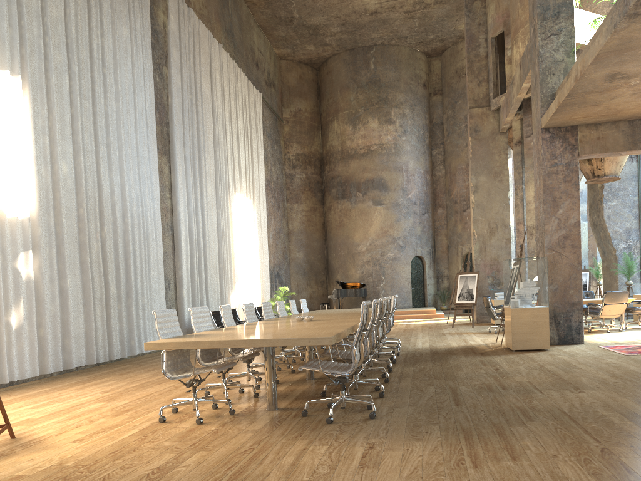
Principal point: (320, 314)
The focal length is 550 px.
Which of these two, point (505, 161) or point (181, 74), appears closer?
point (181, 74)

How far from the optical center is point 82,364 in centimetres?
919

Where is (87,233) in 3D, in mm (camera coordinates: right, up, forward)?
(-3967, 1381, 9384)

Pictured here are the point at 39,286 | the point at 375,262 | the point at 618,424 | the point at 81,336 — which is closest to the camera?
the point at 618,424

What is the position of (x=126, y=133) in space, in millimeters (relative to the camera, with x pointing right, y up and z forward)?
(-3841, 3591, 10908)

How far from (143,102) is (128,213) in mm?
2696

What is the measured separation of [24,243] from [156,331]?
4239 mm

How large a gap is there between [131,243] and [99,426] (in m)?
6.72

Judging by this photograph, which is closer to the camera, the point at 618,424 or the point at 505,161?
the point at 618,424

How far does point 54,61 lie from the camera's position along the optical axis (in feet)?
28.7

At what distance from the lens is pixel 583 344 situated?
977cm

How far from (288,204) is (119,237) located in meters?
14.8

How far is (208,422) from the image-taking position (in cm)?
492

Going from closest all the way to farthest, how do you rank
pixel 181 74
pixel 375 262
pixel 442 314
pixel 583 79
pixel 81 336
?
pixel 583 79 → pixel 81 336 → pixel 181 74 → pixel 442 314 → pixel 375 262

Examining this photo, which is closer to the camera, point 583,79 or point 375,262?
point 583,79

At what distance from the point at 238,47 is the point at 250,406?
16.6 m

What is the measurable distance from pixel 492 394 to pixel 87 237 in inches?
283

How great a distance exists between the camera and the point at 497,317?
12766mm

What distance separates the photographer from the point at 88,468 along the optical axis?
12.2 ft

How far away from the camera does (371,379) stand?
6027 millimetres

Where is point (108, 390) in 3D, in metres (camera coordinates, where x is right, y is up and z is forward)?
(-2.70, -0.96, 7.02)

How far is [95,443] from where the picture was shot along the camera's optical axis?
14.3ft

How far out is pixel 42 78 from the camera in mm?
8469
